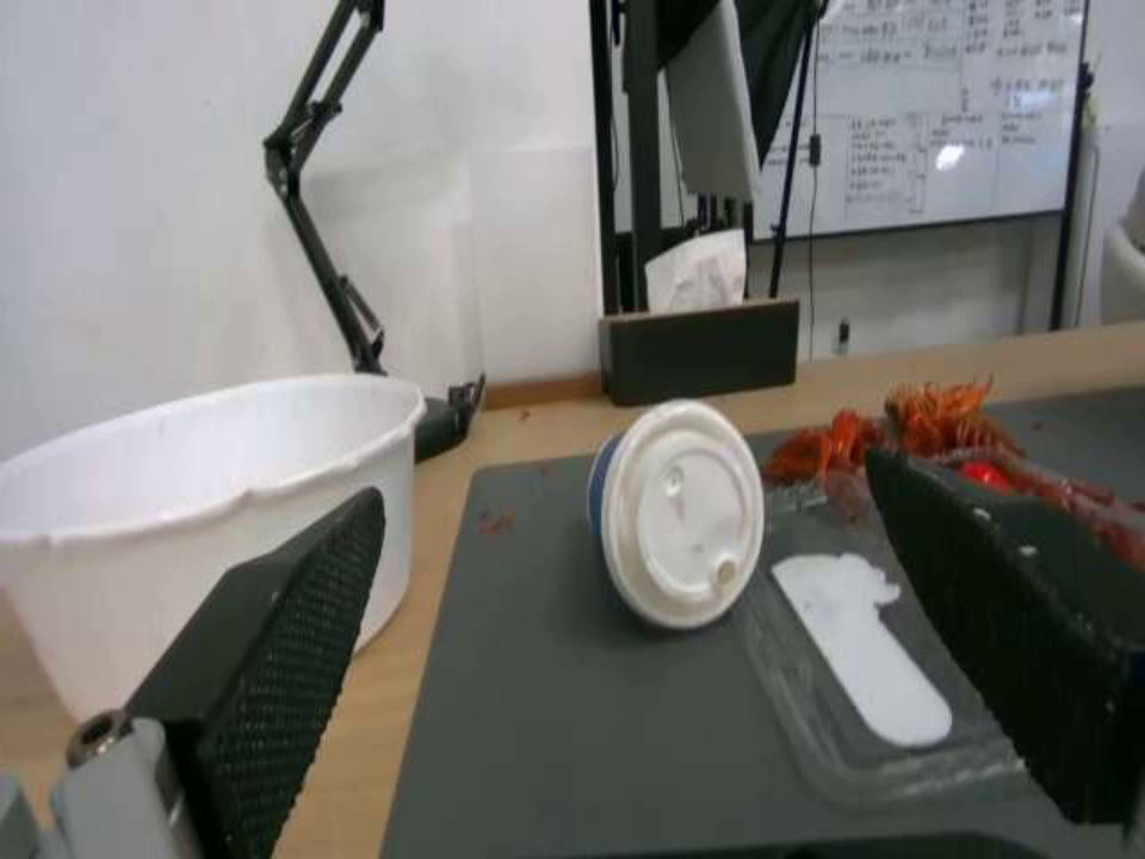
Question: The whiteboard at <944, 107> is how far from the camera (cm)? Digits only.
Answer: 243.5

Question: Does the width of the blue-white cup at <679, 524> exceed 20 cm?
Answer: No

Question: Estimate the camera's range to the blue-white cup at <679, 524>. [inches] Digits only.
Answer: 11.6

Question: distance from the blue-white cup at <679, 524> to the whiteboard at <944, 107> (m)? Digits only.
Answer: 2.849

